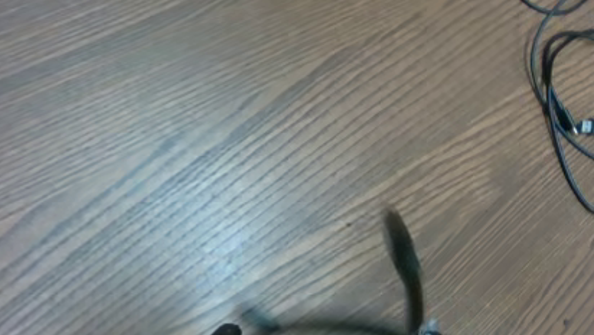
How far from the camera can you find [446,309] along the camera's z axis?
38.4cm

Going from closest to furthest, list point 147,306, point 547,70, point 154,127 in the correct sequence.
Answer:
point 147,306, point 154,127, point 547,70

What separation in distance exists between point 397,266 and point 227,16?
25.5 centimetres

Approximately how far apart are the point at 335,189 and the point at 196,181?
11.1 centimetres

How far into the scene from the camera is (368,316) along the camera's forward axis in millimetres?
367

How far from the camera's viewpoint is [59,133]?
351 mm

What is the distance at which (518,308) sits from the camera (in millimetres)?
400

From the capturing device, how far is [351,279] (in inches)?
14.65

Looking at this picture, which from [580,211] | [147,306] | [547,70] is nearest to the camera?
[147,306]

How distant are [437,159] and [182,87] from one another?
0.751ft

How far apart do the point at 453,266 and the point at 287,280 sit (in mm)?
148

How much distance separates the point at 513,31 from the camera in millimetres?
486

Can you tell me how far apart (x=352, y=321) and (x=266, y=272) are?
0.079 meters

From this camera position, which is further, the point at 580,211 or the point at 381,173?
the point at 580,211

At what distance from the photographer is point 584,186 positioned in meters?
0.455

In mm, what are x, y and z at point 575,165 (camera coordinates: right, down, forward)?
(288, -3, 459)

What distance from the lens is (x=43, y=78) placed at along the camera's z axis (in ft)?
1.178

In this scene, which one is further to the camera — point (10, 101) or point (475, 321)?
point (475, 321)

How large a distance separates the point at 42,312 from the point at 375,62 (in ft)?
1.076

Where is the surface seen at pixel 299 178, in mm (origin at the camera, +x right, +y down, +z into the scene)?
(2, 9, 385)

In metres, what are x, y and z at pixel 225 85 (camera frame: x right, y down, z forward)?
(-0.057, -0.066, 0.391)

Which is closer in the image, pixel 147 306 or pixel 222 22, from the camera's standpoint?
pixel 147 306

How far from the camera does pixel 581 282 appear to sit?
16.67 inches
